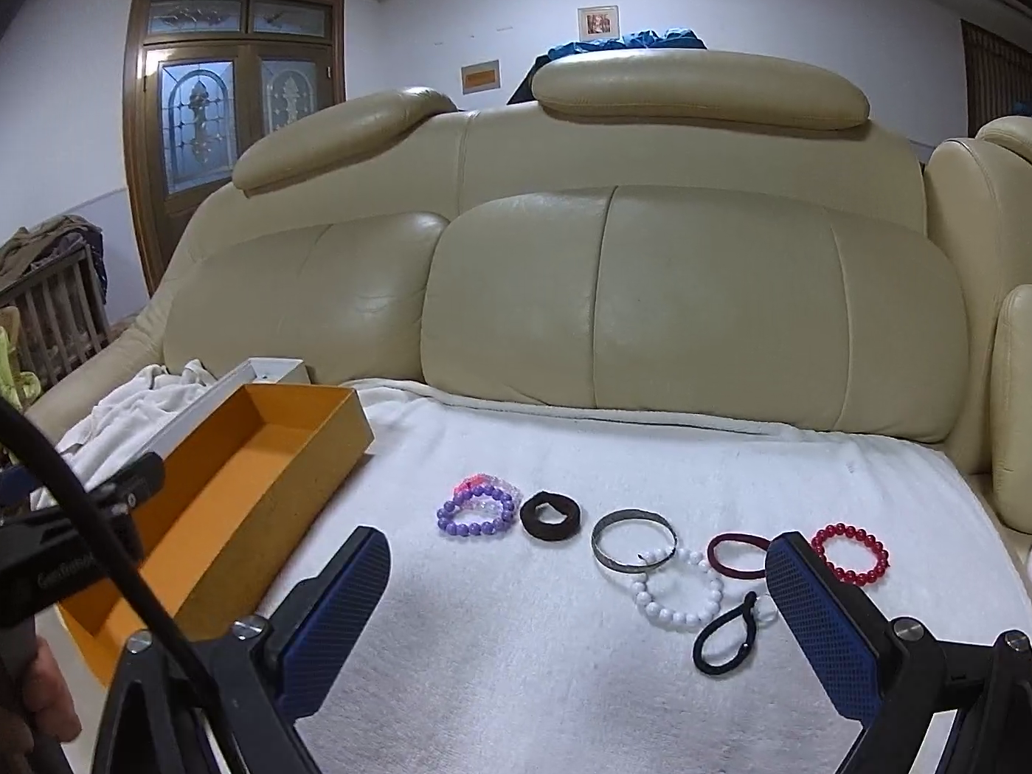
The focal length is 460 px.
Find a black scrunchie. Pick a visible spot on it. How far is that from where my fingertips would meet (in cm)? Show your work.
Where the fingertips would meet: at (578, 524), depth ≈ 12.9 cm
Black scrunchie: at (544, 530), depth ≈ 32.3 cm
Forward = object depth - fingertip depth = 32.3 - 12.9 = 19.4 cm
Right of the fingertips ≈ -2.4 cm
Down from the fingertips ≈ 5.9 cm
Total distance = √(forward² + right² + down²) = √(19.4² + (-2.4)² + 5.9²) = 20.4 cm
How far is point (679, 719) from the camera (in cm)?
20.1
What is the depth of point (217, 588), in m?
0.230
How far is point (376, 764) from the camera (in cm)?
17.3
